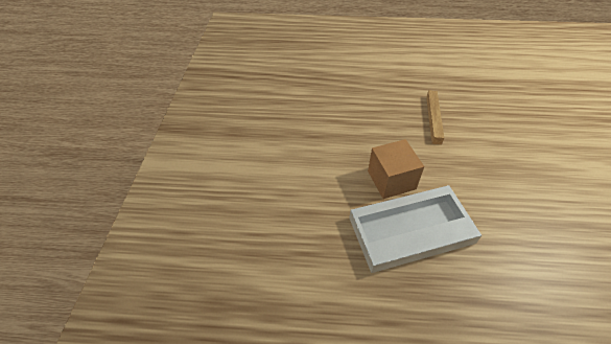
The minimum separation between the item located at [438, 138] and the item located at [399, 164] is 6.4cm.
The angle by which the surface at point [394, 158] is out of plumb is 90°.
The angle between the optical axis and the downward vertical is 38°.
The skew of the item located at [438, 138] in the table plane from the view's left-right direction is 82°.
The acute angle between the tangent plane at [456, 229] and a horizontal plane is 0°.
